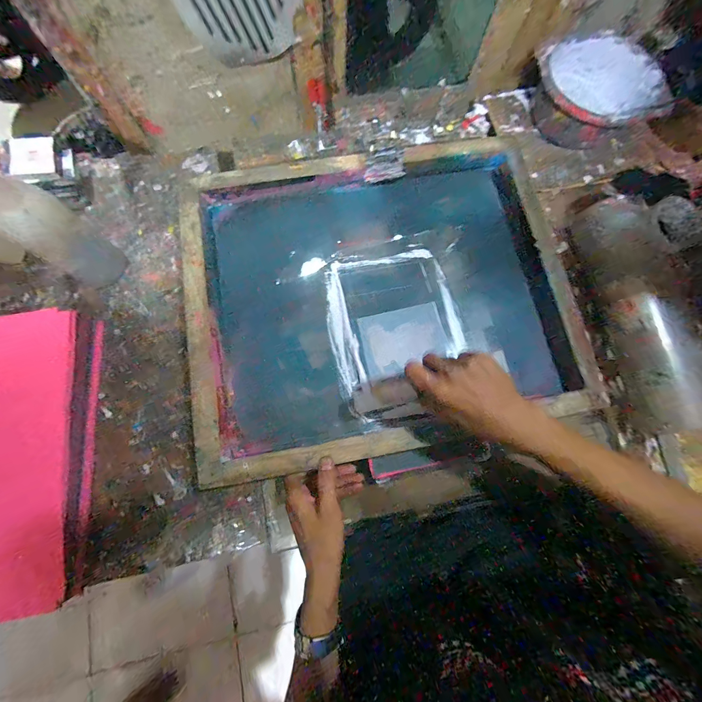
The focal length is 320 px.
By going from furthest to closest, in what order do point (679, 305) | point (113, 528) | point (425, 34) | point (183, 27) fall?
point (425, 34), point (679, 305), point (183, 27), point (113, 528)

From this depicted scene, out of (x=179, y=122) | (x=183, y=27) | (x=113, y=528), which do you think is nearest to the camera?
(x=113, y=528)

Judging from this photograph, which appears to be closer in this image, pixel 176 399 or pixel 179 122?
pixel 176 399

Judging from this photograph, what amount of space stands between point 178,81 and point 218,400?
499 millimetres

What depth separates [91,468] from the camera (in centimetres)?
40.9

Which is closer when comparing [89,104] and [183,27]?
[183,27]

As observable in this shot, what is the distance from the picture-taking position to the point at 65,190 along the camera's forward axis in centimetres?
47.9

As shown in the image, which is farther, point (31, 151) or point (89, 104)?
point (89, 104)

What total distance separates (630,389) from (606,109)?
1.674 ft

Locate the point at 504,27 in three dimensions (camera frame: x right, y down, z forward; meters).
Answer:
(0.291, -0.613, 0.597)

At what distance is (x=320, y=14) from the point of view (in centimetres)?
47.5

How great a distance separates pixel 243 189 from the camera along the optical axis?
19.22 inches

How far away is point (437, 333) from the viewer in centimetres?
47.9

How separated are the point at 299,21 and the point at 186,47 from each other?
0.167 m

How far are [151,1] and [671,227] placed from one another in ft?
2.689

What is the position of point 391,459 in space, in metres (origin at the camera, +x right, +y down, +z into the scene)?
(0.056, 0.149, 0.435)

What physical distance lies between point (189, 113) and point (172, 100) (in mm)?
27

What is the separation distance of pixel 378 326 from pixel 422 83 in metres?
0.625

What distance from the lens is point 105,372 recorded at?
44.1 centimetres

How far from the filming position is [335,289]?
19.18 inches

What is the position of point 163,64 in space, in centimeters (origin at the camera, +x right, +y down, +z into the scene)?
(-27.8, -42.4, 46.6)

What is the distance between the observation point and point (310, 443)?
0.431 m

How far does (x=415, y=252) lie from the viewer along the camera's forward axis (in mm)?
508
